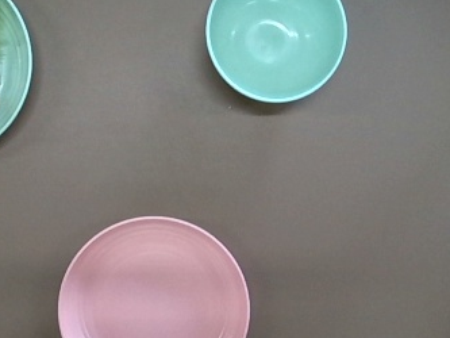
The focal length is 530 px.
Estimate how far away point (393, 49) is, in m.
0.549
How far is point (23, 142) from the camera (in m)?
0.557
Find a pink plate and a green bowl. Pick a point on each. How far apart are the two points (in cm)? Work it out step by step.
Pink plate: at (153, 294), depth ≈ 56.5 cm
Green bowl: at (276, 22), depth ≈ 53.5 cm
Offset across the image ≈ 31.0 cm
Depth offset = 56.5 − 53.5 = 3.0 cm
Distance = √(offset across the image² + depth offset²) = √(31.0² + 3.0²) = 31.1 cm
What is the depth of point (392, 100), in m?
0.552
